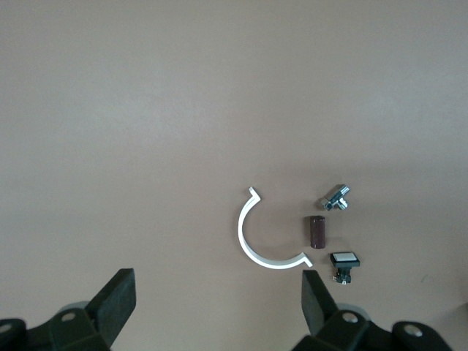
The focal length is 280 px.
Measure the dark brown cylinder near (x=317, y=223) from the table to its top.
0.025m
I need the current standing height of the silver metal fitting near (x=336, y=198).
0.020m
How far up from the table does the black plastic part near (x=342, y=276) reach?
0.033m
